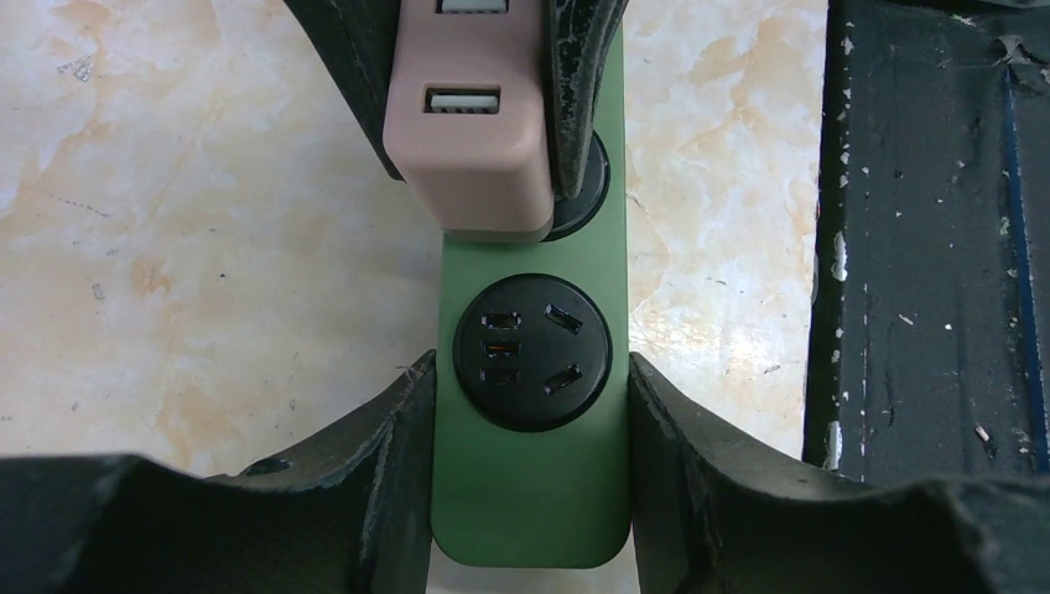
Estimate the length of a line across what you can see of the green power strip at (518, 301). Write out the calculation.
Real size ≈ 4.5 cm
Opposite edges: (441, 301), (627, 301)
Size in pixels = 627 - 441 = 186 px
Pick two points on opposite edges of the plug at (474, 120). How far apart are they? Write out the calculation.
Real size ≈ 2.6 cm
Opposite edges: (385, 120), (544, 120)
Size in pixels = 544 - 385 = 159 px
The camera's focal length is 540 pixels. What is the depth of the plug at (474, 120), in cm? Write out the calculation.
Distance = focal length * real size / size in pixels = 540 * 2.6 / 159 = 8.8 cm
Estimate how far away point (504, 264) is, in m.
0.132
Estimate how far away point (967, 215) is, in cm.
18.7
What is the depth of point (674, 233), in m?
0.181
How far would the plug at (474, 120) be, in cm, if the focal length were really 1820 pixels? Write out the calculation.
Distance = focal length * real size / size in pixels = 1820 * 2.6 / 159 = 29.8 cm
